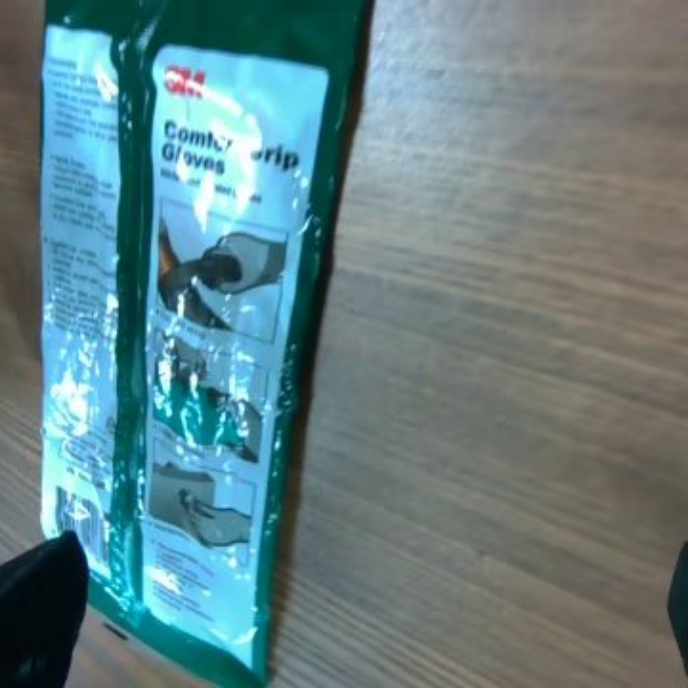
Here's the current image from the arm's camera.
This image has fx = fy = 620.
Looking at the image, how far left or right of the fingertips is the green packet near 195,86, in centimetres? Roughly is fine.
left 6
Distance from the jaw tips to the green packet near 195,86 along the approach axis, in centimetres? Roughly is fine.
13
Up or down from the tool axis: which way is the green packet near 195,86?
up
